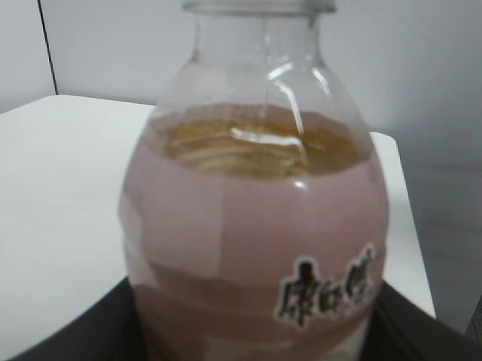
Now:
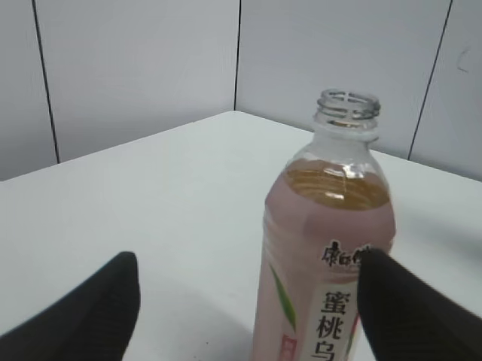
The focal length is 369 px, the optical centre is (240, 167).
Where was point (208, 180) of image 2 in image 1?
[9, 195]
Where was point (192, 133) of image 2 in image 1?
out of view
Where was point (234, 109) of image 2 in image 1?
[56, 93]
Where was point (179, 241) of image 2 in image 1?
out of view
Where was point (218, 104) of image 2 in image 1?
[31, 89]
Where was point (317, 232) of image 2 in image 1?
moved
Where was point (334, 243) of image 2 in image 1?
moved
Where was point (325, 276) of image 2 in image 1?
moved
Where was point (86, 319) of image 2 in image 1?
on the gripper
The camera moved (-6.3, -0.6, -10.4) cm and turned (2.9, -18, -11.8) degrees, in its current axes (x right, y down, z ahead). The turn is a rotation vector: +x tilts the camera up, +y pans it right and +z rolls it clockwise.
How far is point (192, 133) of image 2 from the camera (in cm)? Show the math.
Same point in image 1: out of view, so can't triangulate
Depth ~ 70.8 cm
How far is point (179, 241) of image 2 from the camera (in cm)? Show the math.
Same point in image 1: out of view, so can't triangulate
Depth ~ 40.8 cm
